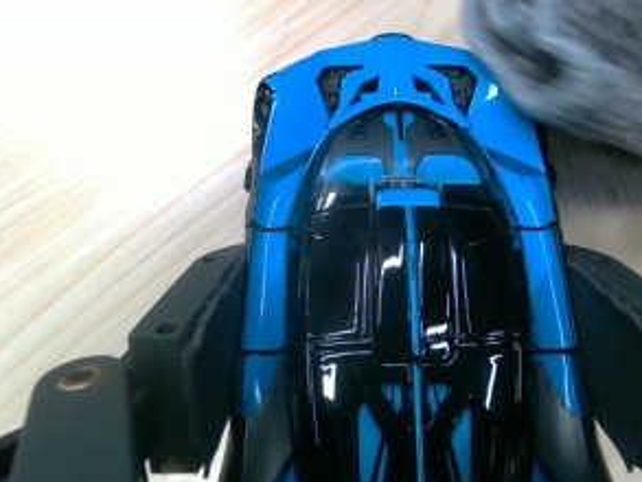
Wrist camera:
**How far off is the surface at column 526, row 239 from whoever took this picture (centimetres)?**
8.3

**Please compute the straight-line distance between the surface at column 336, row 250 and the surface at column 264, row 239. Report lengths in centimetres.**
1.4

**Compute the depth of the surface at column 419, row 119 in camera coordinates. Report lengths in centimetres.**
9.3

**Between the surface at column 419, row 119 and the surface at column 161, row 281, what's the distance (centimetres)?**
13.7

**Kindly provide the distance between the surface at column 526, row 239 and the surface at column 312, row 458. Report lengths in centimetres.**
5.2

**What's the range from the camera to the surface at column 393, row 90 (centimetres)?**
9.7

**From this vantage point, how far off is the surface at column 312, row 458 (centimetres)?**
7.3

